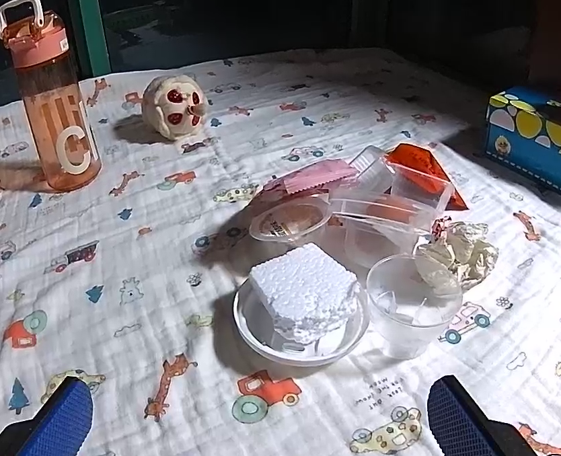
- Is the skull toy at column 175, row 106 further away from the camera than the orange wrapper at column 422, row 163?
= Yes.
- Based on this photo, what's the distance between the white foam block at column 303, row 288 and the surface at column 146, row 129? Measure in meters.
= 0.408
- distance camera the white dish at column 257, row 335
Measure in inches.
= 10.4
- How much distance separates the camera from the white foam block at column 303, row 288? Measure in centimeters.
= 27.4
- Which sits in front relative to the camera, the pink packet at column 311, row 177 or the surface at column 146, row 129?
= pink packet at column 311, row 177
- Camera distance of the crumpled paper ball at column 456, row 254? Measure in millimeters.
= 298
